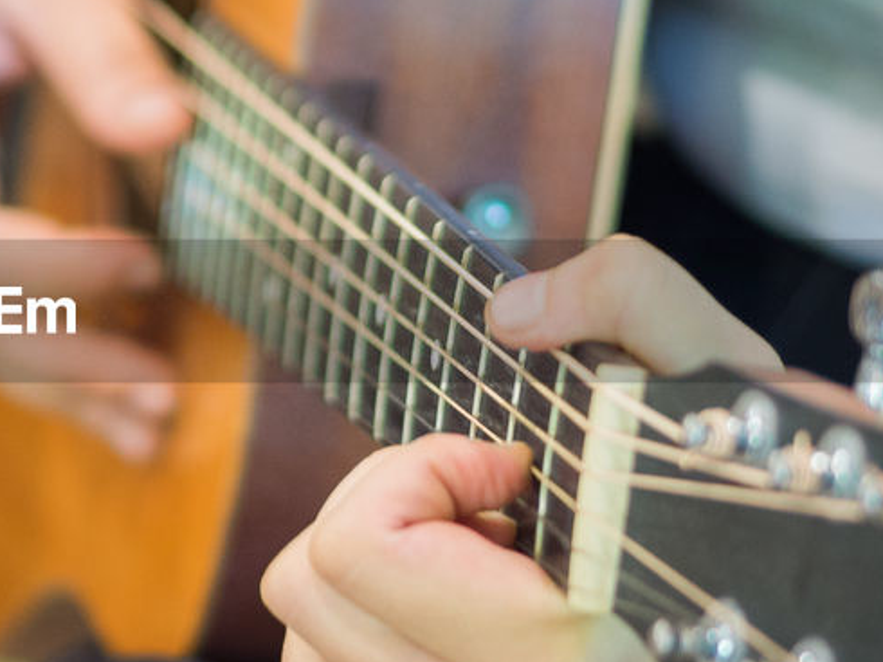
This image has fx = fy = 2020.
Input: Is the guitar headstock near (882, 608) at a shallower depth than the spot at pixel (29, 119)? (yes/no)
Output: yes
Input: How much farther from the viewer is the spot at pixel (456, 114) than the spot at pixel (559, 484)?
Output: approx. 8.0 inches
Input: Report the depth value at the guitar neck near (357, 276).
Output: approx. 24.1 inches
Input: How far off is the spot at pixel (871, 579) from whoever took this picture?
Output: approx. 17.0 inches
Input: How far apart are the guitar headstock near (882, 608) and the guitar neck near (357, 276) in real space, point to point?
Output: approx. 8.6 inches
